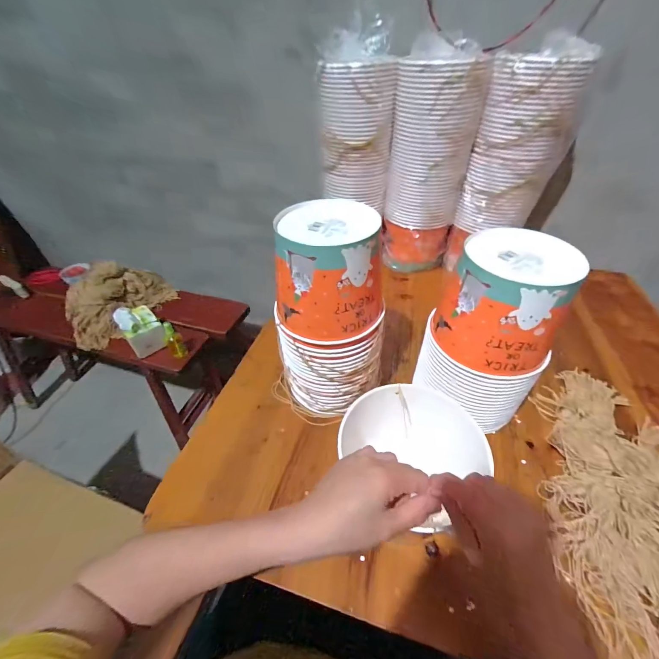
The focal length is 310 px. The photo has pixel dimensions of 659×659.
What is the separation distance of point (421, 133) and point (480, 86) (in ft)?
0.39

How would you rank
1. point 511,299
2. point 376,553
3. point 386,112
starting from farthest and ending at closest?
point 386,112 → point 376,553 → point 511,299

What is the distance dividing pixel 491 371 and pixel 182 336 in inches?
32.07

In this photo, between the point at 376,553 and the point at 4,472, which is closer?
the point at 376,553

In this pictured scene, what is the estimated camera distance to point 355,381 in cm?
47.9

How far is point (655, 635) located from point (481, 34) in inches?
38.39

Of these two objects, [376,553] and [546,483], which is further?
[546,483]

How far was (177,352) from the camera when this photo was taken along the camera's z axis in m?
0.90

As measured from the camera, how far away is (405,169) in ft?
2.26

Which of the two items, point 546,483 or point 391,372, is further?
point 391,372

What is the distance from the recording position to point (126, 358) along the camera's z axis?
1.02 metres

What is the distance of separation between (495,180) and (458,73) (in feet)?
0.69

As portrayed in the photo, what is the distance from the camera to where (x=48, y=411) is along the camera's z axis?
130.1cm

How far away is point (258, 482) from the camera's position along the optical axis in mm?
439

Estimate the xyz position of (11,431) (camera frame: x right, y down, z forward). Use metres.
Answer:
(-1.224, 0.393, 1.179)

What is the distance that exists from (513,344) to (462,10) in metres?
0.71

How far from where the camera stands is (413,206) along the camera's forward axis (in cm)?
71.3

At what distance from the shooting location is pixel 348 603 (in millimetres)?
347

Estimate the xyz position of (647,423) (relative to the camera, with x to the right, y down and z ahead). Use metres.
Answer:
(0.510, 0.150, 0.492)

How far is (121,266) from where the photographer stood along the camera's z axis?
995 mm

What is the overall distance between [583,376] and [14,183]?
1.31 m

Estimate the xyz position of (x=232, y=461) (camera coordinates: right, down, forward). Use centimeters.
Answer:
(-14.0, 19.3, 44.5)

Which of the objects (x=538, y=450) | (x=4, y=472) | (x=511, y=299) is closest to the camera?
(x=511, y=299)
